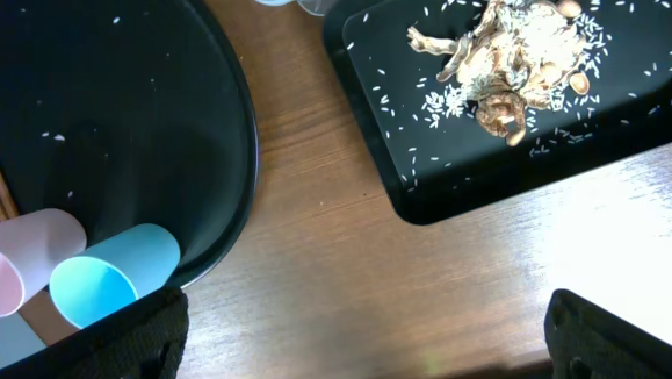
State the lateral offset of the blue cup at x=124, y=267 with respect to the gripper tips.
Left 19.5 cm.
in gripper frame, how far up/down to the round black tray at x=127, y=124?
Down 3.5 cm.
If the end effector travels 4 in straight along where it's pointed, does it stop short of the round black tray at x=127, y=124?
Yep.
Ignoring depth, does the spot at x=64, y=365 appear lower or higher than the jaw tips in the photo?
Lower.
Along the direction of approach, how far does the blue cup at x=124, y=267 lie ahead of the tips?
Approximately 16.8 cm.
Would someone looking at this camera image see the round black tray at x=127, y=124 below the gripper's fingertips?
Nope.
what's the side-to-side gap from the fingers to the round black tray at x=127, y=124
Left 22.1 cm.
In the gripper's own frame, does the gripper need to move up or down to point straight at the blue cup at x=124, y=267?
Down.
